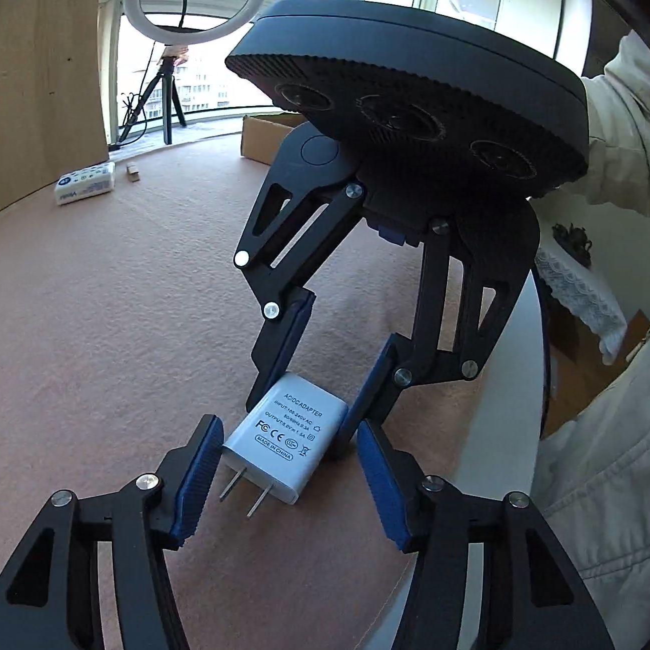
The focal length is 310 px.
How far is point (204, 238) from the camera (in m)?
0.22
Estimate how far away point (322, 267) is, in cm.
21.9
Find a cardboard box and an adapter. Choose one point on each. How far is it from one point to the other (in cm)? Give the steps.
Cardboard box: at (262, 132), depth ≈ 36.0 cm
Adapter: at (276, 448), depth ≈ 10.8 cm
Gap in the image plane ≈ 33.3 cm
Depth gap = 36.0 - 10.8 = 25.2 cm
Total distance = sqrt(gap in the image plane^2 + depth gap^2) = sqrt(33.3^2 + 25.2^2) = 41.8 cm
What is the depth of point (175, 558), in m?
0.09
